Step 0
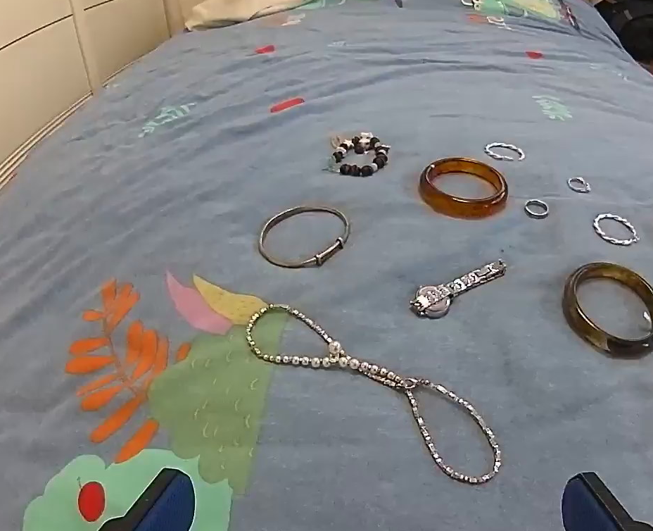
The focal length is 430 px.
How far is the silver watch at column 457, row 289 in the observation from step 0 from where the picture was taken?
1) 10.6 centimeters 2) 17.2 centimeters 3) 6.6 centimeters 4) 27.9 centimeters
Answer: 4)
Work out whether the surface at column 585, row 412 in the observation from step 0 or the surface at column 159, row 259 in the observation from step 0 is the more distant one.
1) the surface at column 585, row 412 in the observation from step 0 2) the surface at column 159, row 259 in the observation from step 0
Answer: 2)
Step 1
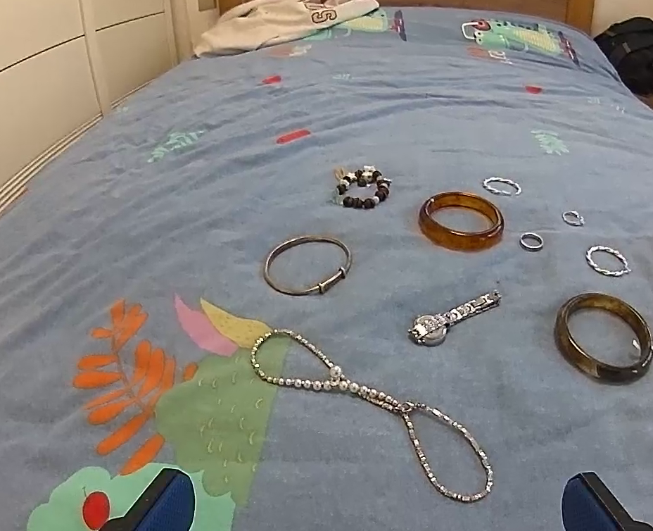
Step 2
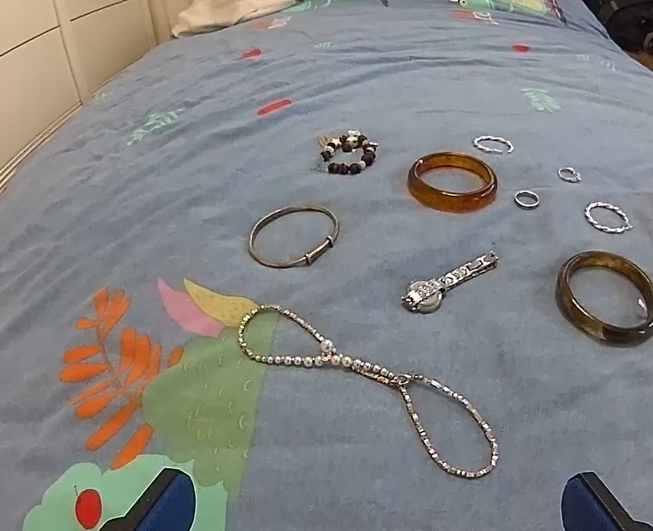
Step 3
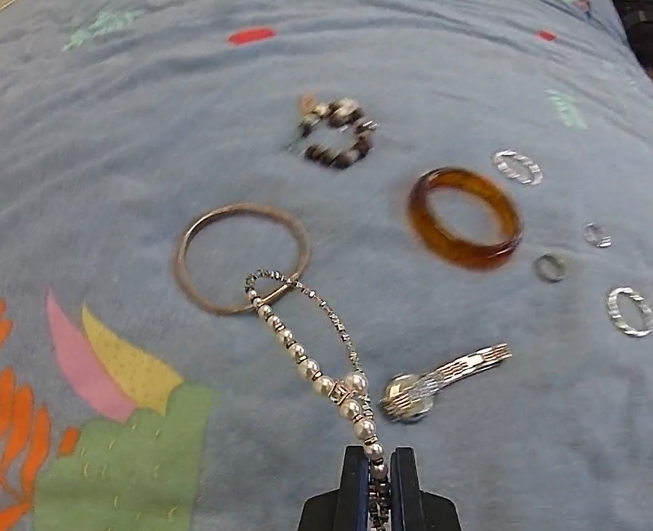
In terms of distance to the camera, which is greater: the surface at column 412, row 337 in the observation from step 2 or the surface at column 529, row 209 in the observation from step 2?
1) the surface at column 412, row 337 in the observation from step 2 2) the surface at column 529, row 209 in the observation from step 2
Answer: 2)
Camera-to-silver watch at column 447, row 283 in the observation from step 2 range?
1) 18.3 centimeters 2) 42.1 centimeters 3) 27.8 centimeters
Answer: 3)
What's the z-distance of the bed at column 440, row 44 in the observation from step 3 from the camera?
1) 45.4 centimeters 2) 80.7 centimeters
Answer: 1)
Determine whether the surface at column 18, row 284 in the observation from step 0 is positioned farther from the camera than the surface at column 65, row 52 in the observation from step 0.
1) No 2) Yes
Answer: 1)
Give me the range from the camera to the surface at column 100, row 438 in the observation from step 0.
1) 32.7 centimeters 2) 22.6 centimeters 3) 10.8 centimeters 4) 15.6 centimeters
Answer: 2)
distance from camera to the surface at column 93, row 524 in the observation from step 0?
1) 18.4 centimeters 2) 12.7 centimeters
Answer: 1)
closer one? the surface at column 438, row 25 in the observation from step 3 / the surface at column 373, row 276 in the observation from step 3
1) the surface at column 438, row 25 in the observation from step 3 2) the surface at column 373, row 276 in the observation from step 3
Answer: 2)
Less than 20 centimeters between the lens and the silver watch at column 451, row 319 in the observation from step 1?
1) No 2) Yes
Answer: 1)
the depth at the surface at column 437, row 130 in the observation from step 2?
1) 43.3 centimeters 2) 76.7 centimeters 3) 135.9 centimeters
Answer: 1)
